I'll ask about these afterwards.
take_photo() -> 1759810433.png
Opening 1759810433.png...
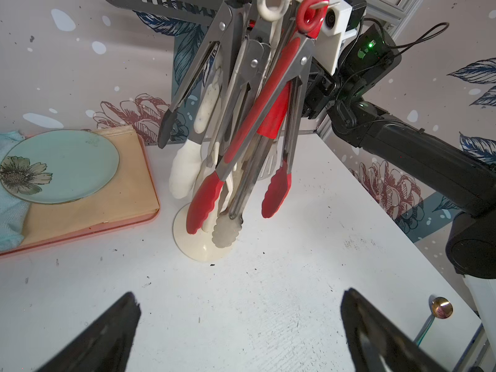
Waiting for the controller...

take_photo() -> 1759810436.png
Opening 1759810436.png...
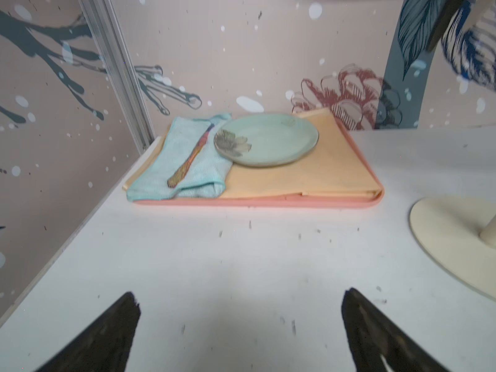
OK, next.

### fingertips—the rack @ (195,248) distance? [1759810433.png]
353 millimeters

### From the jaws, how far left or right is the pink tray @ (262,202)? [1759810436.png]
right by 37 millimeters

